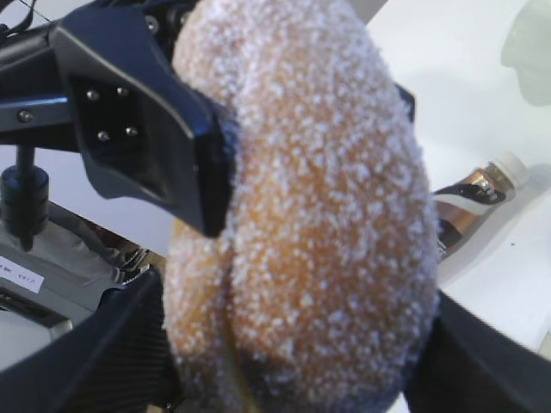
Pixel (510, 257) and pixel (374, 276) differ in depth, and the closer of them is pixel (374, 276).
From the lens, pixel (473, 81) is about 50.6cm away.
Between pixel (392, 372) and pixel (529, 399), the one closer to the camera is pixel (529, 399).
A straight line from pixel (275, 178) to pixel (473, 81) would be 50.7cm long.
